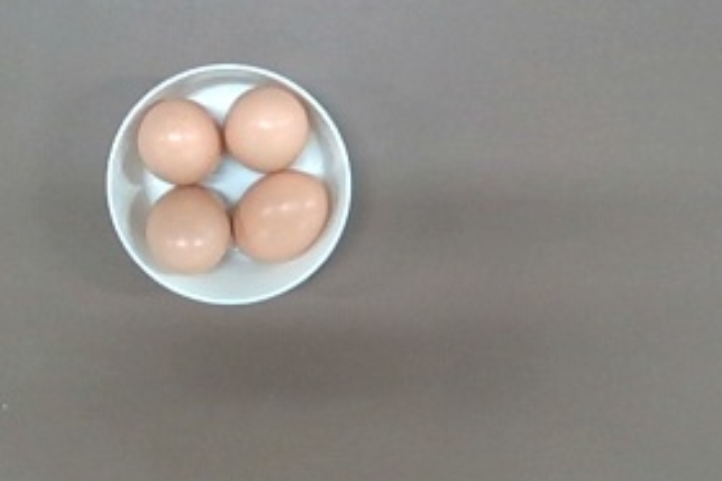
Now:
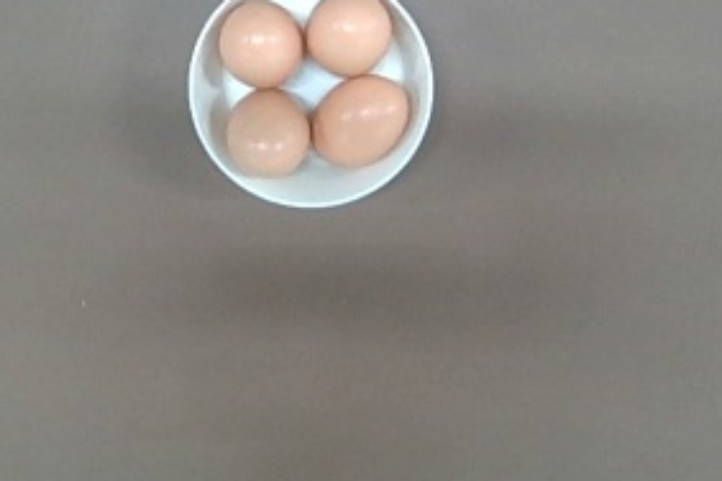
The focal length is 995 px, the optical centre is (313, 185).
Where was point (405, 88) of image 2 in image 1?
[325, 182]
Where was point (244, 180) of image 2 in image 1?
[164, 278]
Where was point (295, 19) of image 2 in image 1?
[213, 116]
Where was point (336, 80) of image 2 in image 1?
[256, 176]
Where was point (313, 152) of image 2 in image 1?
[235, 247]
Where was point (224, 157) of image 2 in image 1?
[143, 255]
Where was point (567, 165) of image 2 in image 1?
[489, 255]
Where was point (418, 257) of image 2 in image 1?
[344, 350]
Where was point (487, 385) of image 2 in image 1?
[418, 479]
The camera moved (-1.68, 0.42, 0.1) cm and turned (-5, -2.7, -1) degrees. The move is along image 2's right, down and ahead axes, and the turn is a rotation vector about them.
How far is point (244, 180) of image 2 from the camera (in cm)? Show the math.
Match in image 1: (164, 278)
Lens distortion: small
Corrected for the turn = (164, 278) rotated by (5, 2.7, 1) degrees = (211, 188)
Parallax in x = 211 - 244 = -33 px
Pixels from centre = 211 - 313 = -102 px
Depth = (focal length · move right - pixels from centre · move ahead) / parallax = (995 · (-1.68) - (-102) · 0.1) / (-33) = (-1671.6 - (-10.2)) / (-33) = -1661.4 / (-33) = 50.3 cm
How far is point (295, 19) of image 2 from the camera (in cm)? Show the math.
Match in image 1: (213, 116)
Lens distortion: small
Corrected for the turn = (213, 116) rotated by (5, 2.7, 1) degrees = (261, 27)
Parallax in x = 261 - 295 = -34 px
Pixels from centre = 261 - 313 = -52 px
Depth = (focal length · move right - pixels from centre · move ahead) / parallax = (995 · (-1.68) - (-52) · 0.1) / (-34) = (-1671.6 - (-5.2)) / (-34) = -1666.4 / (-34) = 49.0 cm
